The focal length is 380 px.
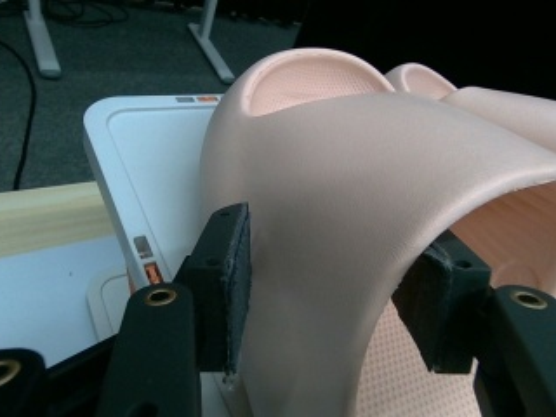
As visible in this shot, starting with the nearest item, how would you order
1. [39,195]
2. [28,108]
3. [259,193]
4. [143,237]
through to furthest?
[259,193] < [143,237] < [39,195] < [28,108]

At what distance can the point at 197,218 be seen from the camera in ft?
0.52

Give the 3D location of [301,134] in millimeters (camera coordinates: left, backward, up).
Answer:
(-7, -108, 21)

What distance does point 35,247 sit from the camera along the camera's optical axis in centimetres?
31.9

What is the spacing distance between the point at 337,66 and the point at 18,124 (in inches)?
54.72

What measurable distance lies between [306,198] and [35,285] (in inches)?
10.75

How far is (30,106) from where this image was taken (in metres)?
1.30

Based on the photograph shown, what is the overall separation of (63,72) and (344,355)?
5.658 feet

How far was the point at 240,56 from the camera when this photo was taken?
6.704 ft

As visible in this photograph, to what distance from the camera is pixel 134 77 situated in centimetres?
160.6

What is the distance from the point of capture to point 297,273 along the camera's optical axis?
0.09 meters

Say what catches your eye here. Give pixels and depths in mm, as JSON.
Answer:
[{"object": "strap", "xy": [370, 157], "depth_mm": 88}]

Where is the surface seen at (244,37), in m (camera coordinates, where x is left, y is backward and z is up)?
(0.197, -2.211, 1.003)

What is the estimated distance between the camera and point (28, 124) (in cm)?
125.5

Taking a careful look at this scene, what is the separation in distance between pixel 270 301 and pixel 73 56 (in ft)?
5.90

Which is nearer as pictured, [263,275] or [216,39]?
[263,275]

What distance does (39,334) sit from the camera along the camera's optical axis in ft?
0.86
